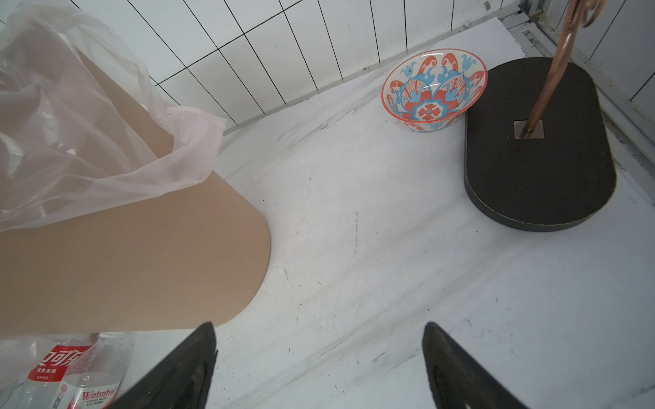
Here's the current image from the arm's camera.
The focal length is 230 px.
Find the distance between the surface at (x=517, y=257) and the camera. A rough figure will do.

Depth: 23 cm.

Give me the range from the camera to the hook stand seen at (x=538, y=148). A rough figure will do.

Estimated at 25 cm.

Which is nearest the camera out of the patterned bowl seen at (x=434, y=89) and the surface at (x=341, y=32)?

The patterned bowl seen at (x=434, y=89), it seems.

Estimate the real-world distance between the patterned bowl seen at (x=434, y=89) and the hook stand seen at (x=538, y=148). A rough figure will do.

Roughly 16 cm in a straight line.

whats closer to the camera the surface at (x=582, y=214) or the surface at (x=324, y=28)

The surface at (x=582, y=214) is closer to the camera.

